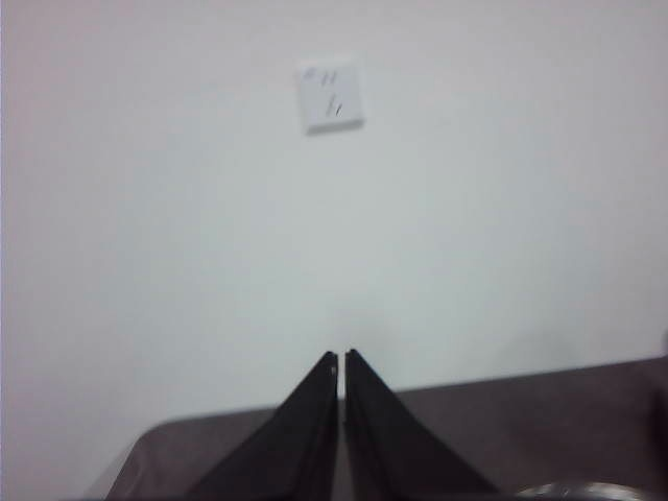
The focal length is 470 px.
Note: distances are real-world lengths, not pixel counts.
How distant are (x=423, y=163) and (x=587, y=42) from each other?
1.023 feet

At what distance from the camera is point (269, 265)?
77.1cm

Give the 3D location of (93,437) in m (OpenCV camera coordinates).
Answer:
(-0.433, 0.321, 0.812)

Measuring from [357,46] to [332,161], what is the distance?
17.3 centimetres

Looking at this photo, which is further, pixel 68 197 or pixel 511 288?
pixel 511 288

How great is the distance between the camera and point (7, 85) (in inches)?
27.21

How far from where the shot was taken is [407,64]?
725 mm

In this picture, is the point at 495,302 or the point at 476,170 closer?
the point at 476,170

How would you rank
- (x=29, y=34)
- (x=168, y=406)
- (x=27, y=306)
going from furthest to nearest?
(x=168, y=406), (x=27, y=306), (x=29, y=34)

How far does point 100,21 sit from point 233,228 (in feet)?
1.144

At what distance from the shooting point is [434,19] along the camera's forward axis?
2.350 feet

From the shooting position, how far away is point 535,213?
78.6 cm

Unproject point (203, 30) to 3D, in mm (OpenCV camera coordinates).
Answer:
(-211, -320, 696)

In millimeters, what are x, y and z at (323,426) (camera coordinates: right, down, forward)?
(-4, 32, 86)

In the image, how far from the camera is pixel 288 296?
78.5cm

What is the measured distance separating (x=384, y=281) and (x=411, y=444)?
0.715m

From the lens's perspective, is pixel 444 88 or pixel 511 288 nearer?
pixel 444 88

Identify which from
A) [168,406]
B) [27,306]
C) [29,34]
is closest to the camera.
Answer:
[29,34]

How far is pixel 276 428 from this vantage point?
85 millimetres

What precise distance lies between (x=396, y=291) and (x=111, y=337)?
0.472 metres

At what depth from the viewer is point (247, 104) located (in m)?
0.719

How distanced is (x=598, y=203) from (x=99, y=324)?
83.9 cm

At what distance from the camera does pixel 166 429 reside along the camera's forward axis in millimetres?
825
